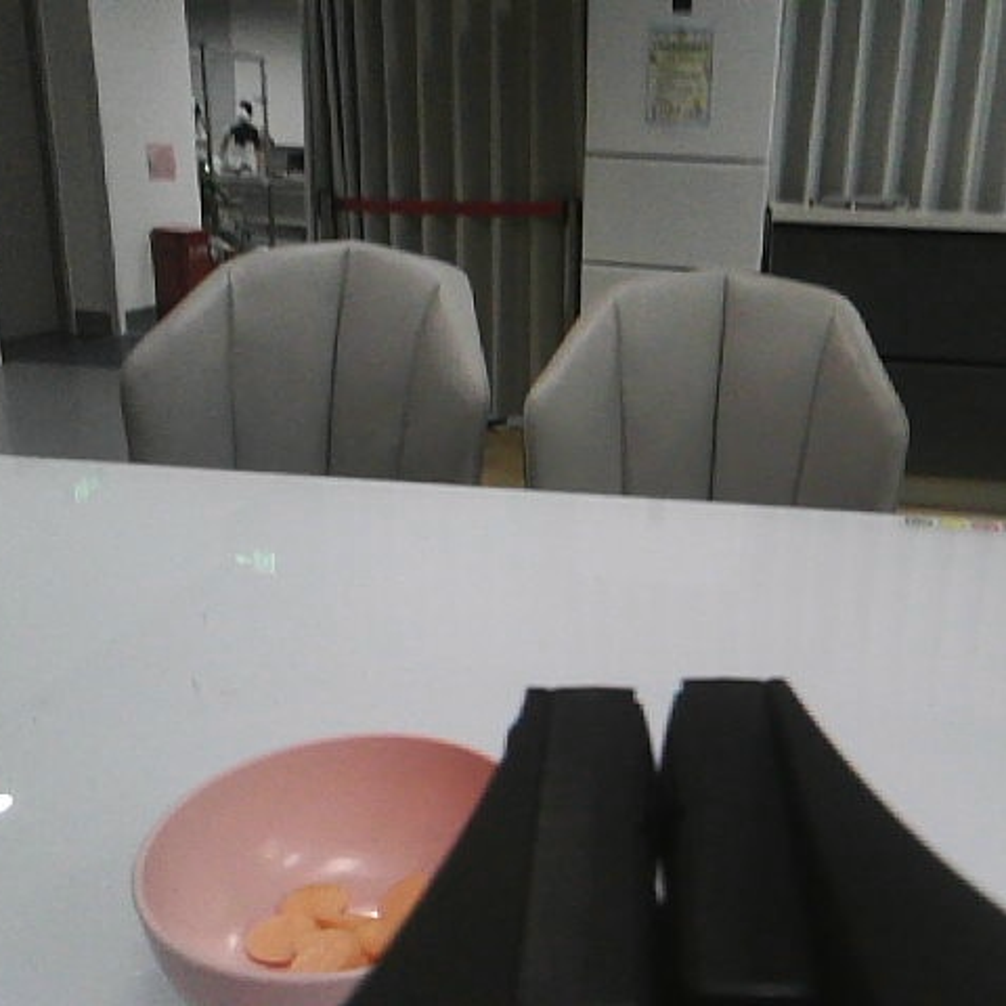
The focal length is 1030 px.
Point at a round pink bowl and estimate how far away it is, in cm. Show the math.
Position in the image: (357, 812)
Edge pixels: (203, 787), (374, 904)
Apparent span = √((374 − 203)² + (904 − 787)²) = 207 px
Real span ≈ 7.9 cm
Depth = focal length × real span / apparent span = 1030 × 7.9 / 207 = 39.3 cm
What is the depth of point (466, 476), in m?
1.283
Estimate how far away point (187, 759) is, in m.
0.502
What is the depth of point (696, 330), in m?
1.331
